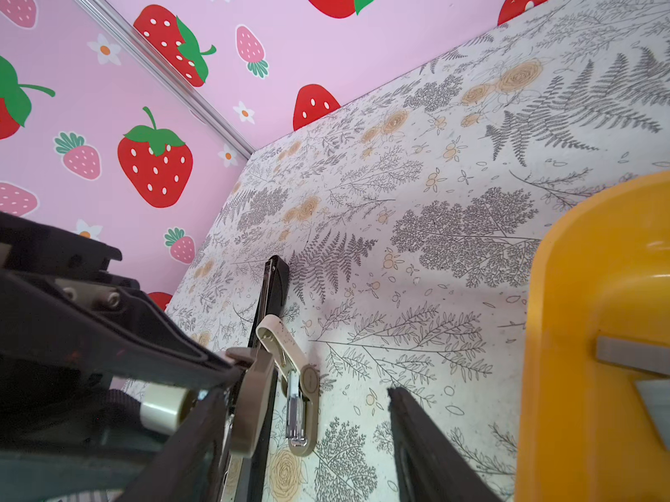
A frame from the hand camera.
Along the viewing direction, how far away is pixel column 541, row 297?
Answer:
13.9 centimeters
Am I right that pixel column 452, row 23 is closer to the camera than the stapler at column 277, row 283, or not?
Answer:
no
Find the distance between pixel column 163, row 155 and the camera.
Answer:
66.3 centimeters
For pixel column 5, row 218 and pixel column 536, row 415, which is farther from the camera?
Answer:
pixel column 536, row 415
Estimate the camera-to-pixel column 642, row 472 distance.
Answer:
14.1 centimeters
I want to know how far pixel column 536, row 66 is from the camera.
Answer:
30.4 centimeters
